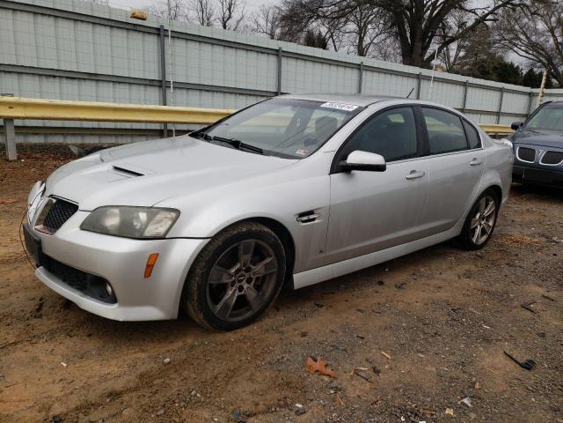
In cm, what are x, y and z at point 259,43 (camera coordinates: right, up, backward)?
(-51, 397, -1138)

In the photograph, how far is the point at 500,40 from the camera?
1455 inches

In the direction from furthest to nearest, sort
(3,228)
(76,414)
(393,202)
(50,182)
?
(3,228), (393,202), (50,182), (76,414)

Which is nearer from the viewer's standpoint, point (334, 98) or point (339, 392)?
point (339, 392)

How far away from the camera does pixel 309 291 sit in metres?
3.85

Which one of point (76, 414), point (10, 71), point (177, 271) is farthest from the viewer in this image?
point (10, 71)

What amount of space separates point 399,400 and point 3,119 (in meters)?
7.13

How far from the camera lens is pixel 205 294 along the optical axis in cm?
286

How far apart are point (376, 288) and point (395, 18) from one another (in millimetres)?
28531

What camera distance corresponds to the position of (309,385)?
102 inches

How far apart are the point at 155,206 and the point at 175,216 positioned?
0.13m

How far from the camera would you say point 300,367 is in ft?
9.01

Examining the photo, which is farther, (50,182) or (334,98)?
(334,98)

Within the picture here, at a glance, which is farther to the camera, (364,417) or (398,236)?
(398,236)

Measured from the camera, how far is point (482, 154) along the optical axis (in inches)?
193

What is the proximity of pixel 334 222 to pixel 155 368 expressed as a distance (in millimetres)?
1537

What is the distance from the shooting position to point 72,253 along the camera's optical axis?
2725 mm

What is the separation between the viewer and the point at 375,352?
297 cm

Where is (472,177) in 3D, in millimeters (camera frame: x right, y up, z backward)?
(1876, 332, -4707)

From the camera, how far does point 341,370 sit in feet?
9.02

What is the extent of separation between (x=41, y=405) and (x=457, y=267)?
371cm

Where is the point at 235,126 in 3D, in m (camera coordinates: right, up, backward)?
(-0.41, 0.75, -4.24)

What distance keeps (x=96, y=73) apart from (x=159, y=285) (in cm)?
777
